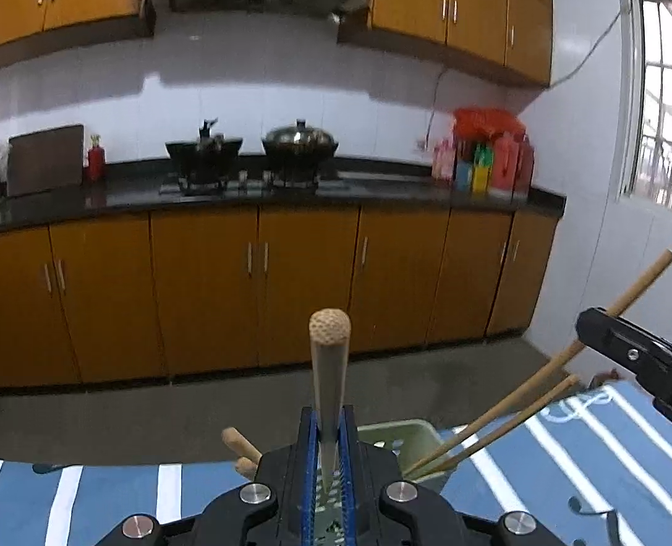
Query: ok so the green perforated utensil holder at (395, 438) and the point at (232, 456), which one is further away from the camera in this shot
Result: The point at (232, 456).
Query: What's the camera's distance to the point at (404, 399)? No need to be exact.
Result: Around 1.5m.
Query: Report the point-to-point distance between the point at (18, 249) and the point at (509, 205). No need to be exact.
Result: Around 2.0m.
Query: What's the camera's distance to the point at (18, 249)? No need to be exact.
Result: Around 1.0m.
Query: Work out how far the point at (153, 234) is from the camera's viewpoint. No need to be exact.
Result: Around 1.2m.
